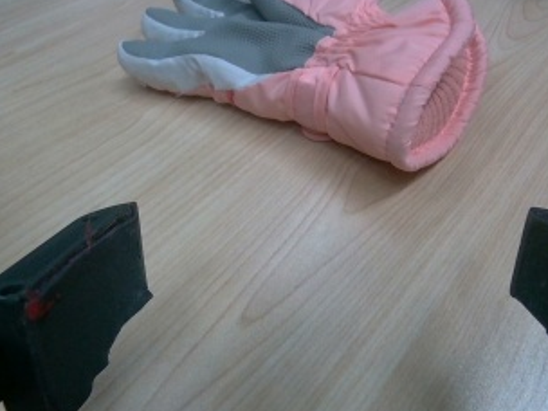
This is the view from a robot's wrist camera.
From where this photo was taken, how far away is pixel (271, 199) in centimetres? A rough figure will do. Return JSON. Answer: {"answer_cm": 17}
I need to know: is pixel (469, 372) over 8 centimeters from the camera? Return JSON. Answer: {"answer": true}
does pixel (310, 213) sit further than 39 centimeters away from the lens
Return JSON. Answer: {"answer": false}
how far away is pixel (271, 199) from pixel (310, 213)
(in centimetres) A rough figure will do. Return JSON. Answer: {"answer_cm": 2}
